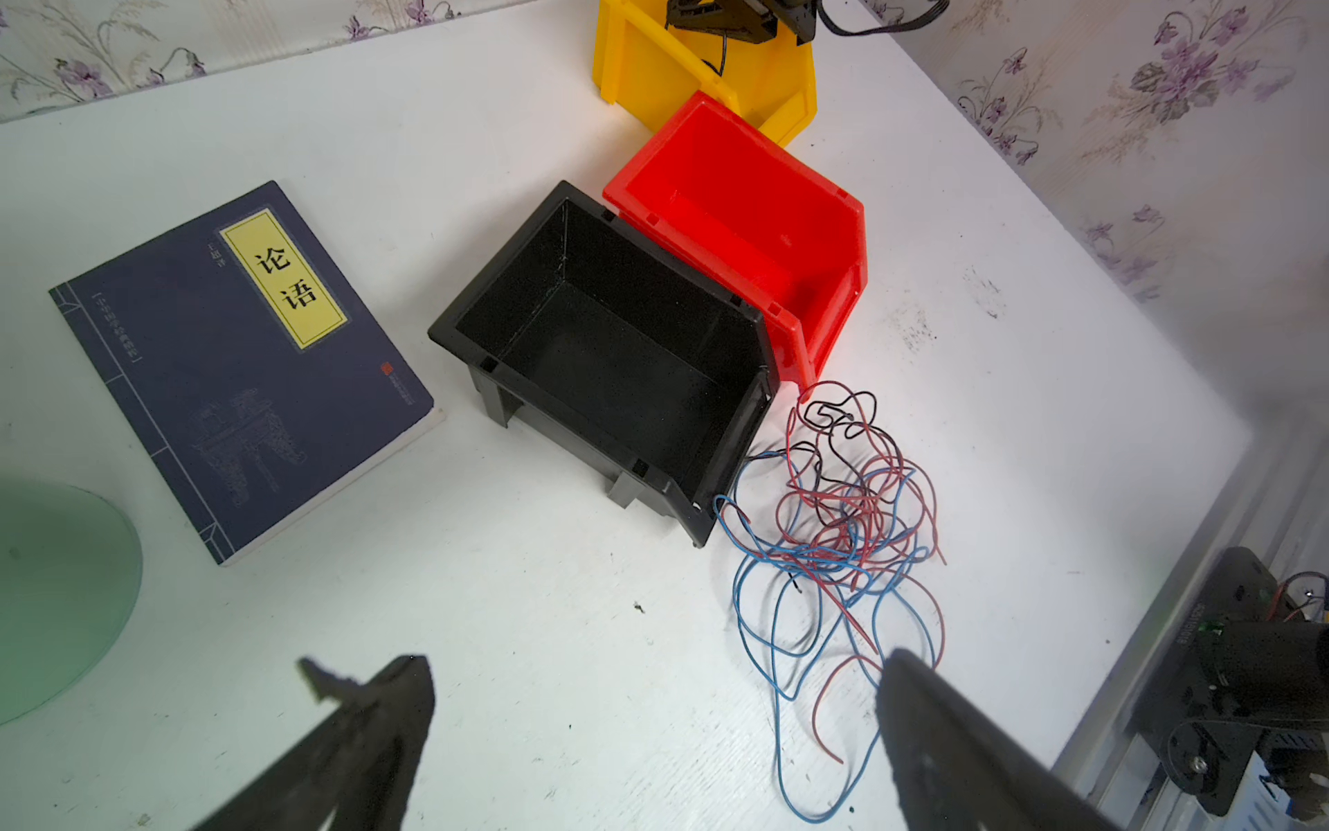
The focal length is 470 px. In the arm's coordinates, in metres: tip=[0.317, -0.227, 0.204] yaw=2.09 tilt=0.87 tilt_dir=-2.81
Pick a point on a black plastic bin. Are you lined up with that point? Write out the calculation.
Black plastic bin: pixel (597, 336)
Spot straight below the gripper: (585, 630)
Error right in the picture ≈ -0.001 m
Error up in the picture ≈ 0.178 m
Picture right, in the arm's axes = (cos(yaw), sin(yaw)) = (cos(2.09), sin(2.09)) = (-0.496, 0.868)
Picture up, in the arm's axes = (-sin(yaw), cos(yaw)) = (-0.868, -0.496)
Move = error right × picture right + error up × picture up = -0.001 × (-0.496, 0.868) + 0.178 × (-0.868, -0.496) = (-0.154, -0.089) m
Target = tip + move = (0.317, -0.227) + (-0.154, -0.089) = (0.163, -0.316) m
Length of the move = √((-0.154)² + (-0.089)²) = 0.178 m
Lined up (within 0.02 m)? 0.178 ≥ 0.02, so no
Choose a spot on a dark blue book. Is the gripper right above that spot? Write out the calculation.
Dark blue book: pixel (260, 382)
Spot straight below the gripper: (585, 630)
Error right in the picture ≈ -0.191 m
Error up in the picture ≈ 0.124 m
Picture right, in the arm's axes = (cos(yaw), sin(yaw)) = (cos(2.09), sin(2.09)) = (-0.496, 0.868)
Picture up, in the arm's axes = (-sin(yaw), cos(yaw)) = (-0.868, -0.496)
Move = error right × picture right + error up × picture up = -0.191 × (-0.496, 0.868) + 0.124 × (-0.868, -0.496) = (-0.013, -0.227) m
Target = tip + move = (0.317, -0.227) + (-0.013, -0.227) = (0.304, -0.454) m
Length of the move = √((-0.013)² + (-0.227)²) = 0.227 m
Lined up (within 0.02 m)? 0.227 ≥ 0.02, so no
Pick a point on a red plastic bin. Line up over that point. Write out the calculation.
Red plastic bin: pixel (713, 192)
Spot straight below the gripper: (585, 630)
Error right in the picture ≈ 0.083 m
Error up in the picture ≈ 0.295 m
Picture right, in the arm's axes = (cos(yaw), sin(yaw)) = (cos(2.09), sin(2.09)) = (-0.496, 0.868)
Picture up, in the arm's axes = (-sin(yaw), cos(yaw)) = (-0.868, -0.496)
Move = error right × picture right + error up × picture up = 0.083 × (-0.496, 0.868) + 0.295 × (-0.868, -0.496) = (-0.297, -0.074) m
Target = tip + move = (0.317, -0.227) + (-0.297, -0.074) = (0.020, -0.301) m
Length of the move = √((-0.297)² + (-0.074)²) = 0.306 m
Lined up before the move (within 0.02 m)? 0.306 ≥ 0.02, so no
